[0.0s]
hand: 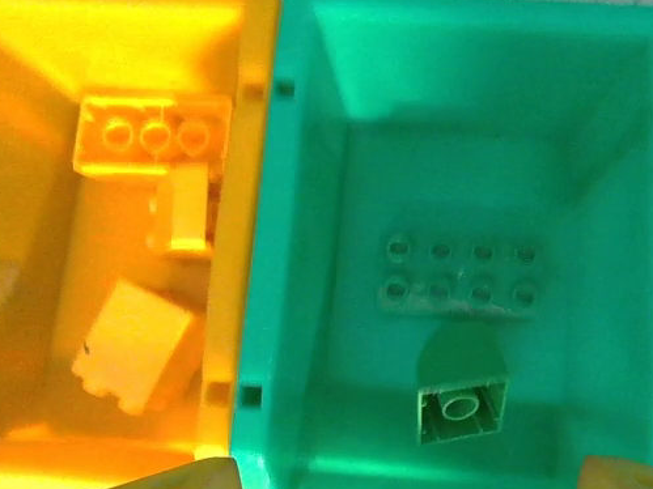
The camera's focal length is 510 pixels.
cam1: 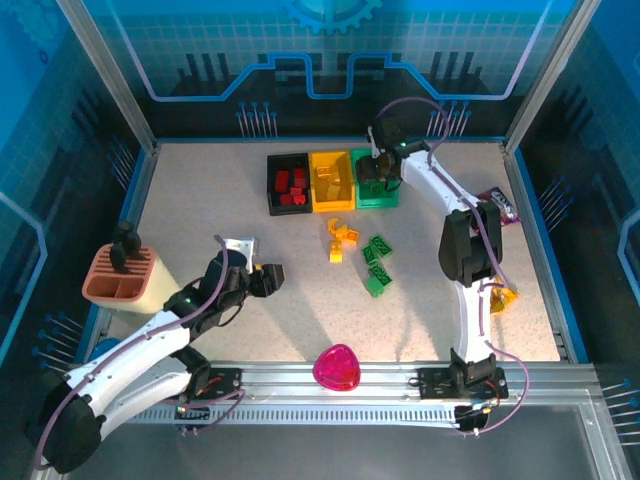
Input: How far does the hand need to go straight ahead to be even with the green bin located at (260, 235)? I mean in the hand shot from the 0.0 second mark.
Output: ~68 millimeters
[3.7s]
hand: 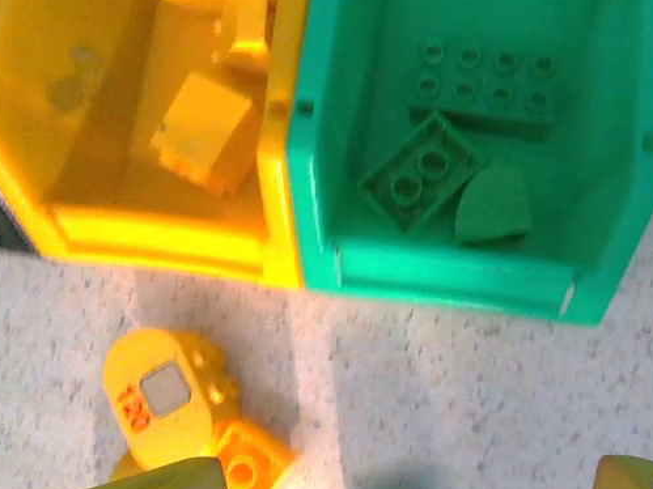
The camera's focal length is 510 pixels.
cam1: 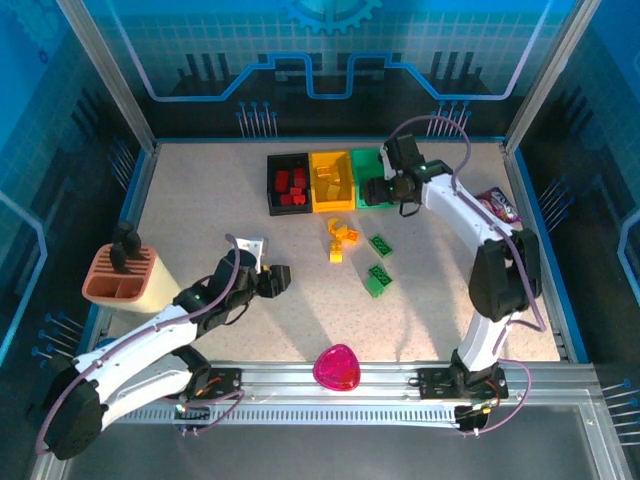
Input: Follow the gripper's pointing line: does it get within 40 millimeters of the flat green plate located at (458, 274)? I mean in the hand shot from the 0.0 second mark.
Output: yes
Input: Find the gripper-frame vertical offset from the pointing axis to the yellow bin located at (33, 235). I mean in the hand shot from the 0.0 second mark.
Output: 2 millimeters up
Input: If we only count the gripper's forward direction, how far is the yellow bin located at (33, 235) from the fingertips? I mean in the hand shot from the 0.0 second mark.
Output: ~126 millimeters
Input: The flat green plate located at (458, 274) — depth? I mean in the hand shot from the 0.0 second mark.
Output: ~206 millimeters
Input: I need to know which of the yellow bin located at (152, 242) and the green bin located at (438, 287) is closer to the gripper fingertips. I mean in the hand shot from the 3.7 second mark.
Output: the green bin
